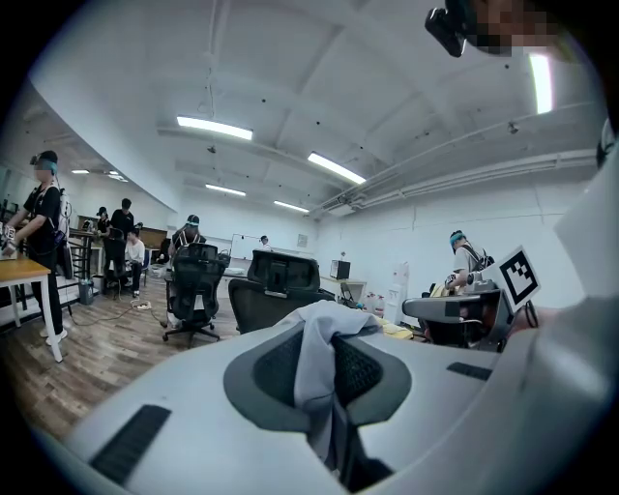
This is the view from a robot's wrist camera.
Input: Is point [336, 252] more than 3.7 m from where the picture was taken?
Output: Yes
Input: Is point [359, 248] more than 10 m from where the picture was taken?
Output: No
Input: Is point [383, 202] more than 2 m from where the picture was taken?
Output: Yes
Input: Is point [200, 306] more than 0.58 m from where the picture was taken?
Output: Yes
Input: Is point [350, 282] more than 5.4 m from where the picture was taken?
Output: No
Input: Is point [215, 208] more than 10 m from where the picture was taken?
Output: No
